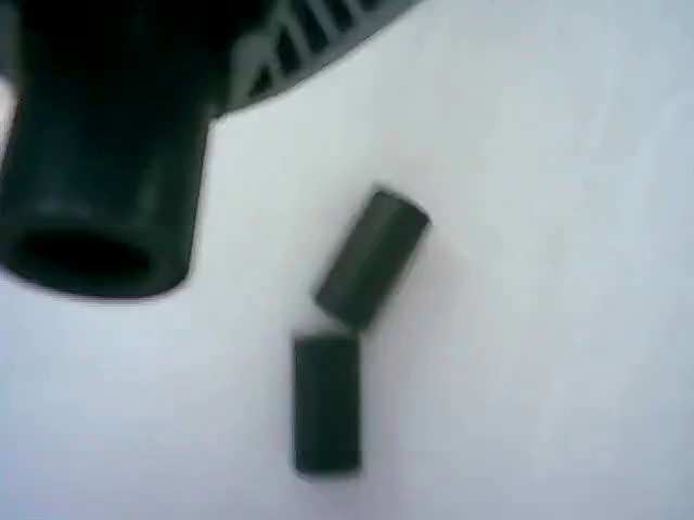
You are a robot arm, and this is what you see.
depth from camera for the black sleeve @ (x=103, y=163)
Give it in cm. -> about 5.3cm
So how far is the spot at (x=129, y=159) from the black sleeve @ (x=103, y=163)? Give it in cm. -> about 0.3cm
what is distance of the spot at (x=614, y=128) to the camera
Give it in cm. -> about 29.1cm
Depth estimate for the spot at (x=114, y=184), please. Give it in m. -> about 0.054m
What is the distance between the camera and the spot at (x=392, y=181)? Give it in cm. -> about 29.0cm
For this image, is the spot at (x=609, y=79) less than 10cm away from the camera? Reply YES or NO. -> NO
